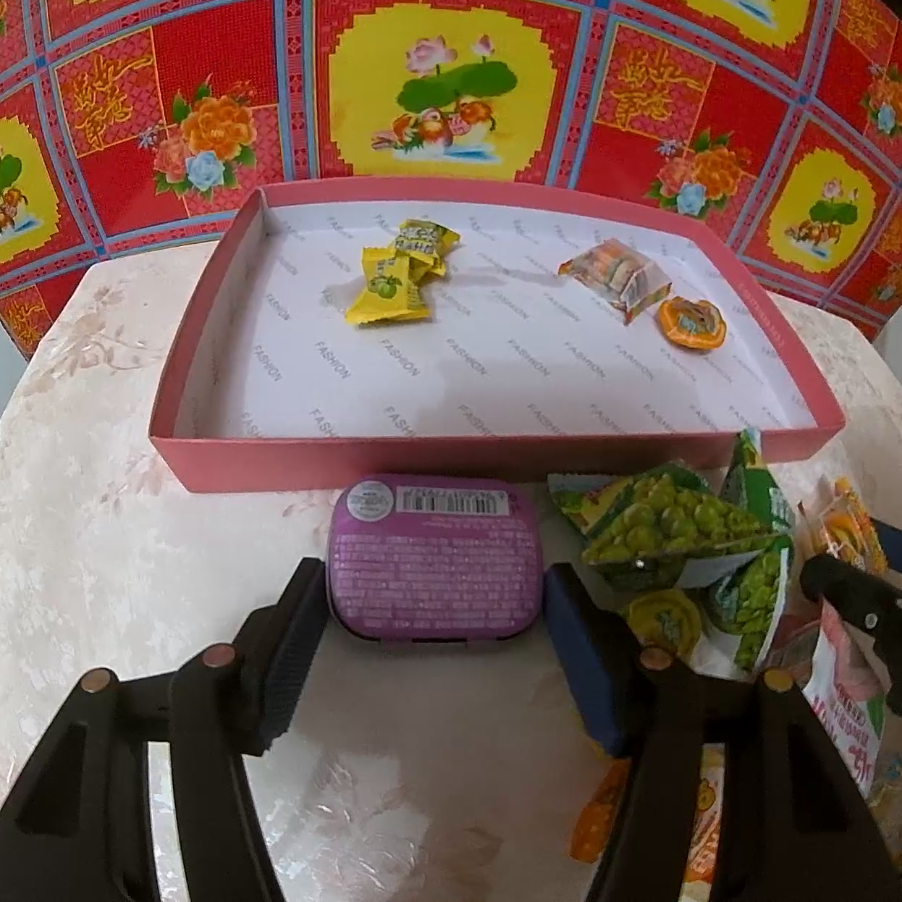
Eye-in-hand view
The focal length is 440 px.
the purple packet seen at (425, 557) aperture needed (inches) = 2.2
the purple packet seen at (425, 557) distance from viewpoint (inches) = 4.4
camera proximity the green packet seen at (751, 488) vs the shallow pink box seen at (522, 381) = green packet
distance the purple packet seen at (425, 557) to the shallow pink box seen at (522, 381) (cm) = 8.9
